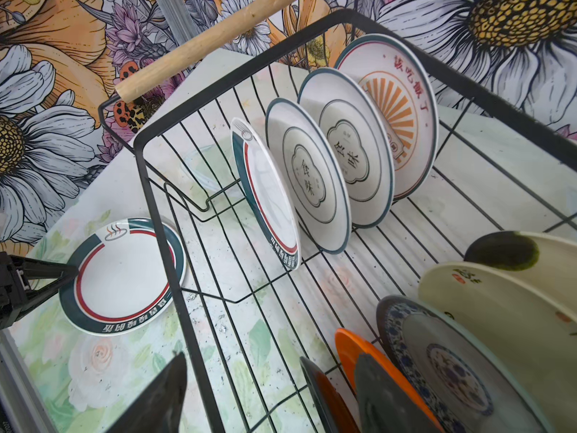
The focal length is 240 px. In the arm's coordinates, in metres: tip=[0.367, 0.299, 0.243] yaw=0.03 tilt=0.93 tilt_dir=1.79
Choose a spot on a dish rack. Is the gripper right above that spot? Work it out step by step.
Dish rack: pixel (325, 296)
Going straight down, the gripper lands at: (315, 356)
Error right in the picture ≈ 0.018 m
Error up in the picture ≈ 0.066 m
Picture right, in the arm's axes = (cos(yaw), sin(yaw)) = (cos(0.03), sin(0.03)) = (1.000, 0.030)
Picture up, in the arm's axes = (-sin(yaw), cos(yaw)) = (-0.030, 1.000)
Move = error right × picture right + error up × picture up = 0.018 × (1.000, 0.030) + 0.066 × (-0.030, 1.000) = (0.016, 0.067) m
New position = tip + move = (0.367, 0.299) + (0.016, 0.067) = (0.383, 0.366) m
Length of the move = √(0.016² + 0.067²) = 0.069 m
Lined up (within 0.02 m)? 0.069 ≥ 0.02, so no
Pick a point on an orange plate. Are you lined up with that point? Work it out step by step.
Orange plate: pixel (351, 345)
Going straight down, the gripper lands at: (315, 356)
Error right in the picture ≈ 0.038 m
Error up in the picture ≈ 0.010 m
Picture right, in the arm's axes = (cos(yaw), sin(yaw)) = (cos(0.03), sin(0.03)) = (1.000, 0.030)
Picture up, in the arm's axes = (-sin(yaw), cos(yaw)) = (-0.030, 1.000)
Move = error right × picture right + error up × picture up = 0.038 × (1.000, 0.030) + 0.010 × (-0.030, 1.000) = (0.038, 0.011) m
New position = tip + move = (0.367, 0.299) + (0.038, 0.011) = (0.405, 0.310) m
Length of the move = √(0.038² + 0.011²) = 0.040 m
Lined up (within 0.02 m)? 0.040 ≥ 0.02, so no
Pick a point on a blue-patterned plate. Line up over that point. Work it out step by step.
Blue-patterned plate: pixel (474, 396)
Going straight down, the gripper lands at: (315, 356)
Error right in the picture ≈ 0.127 m
Error up in the picture ≈ -0.025 m
Picture right, in the arm's axes = (cos(yaw), sin(yaw)) = (cos(0.03), sin(0.03)) = (1.000, 0.030)
Picture up, in the arm's axes = (-sin(yaw), cos(yaw)) = (-0.030, 1.000)
Move = error right × picture right + error up × picture up = 0.127 × (1.000, 0.030) + (-0.025) × (-0.030, 1.000) = (0.128, -0.021) m
New position = tip + move = (0.367, 0.299) + (0.128, -0.021) = (0.495, 0.278) m
Length of the move = √(0.128² + (-0.021)²) = 0.130 m
Lined up to begin with (within 0.02 m)? 0.130 ≥ 0.02, so no
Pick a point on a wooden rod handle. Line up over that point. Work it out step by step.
Wooden rod handle: pixel (183, 53)
Going straight down, the gripper lands at: (315, 356)
Error right in the picture ≈ -0.100 m
Error up in the picture ≈ 0.276 m
Picture right, in the arm's axes = (cos(yaw), sin(yaw)) = (cos(0.03), sin(0.03)) = (1.000, 0.030)
Picture up, in the arm's axes = (-sin(yaw), cos(yaw)) = (-0.030, 1.000)
Move = error right × picture right + error up × picture up = -0.100 × (1.000, 0.030) + 0.276 × (-0.030, 1.000) = (-0.108, 0.273) m
New position = tip + move = (0.367, 0.299) + (-0.108, 0.273) = (0.259, 0.572) m
Length of the move = √((-0.108)² + 0.273²) = 0.294 m
Lined up to begin with (within 0.02 m)? 0.294 ≥ 0.02, so no
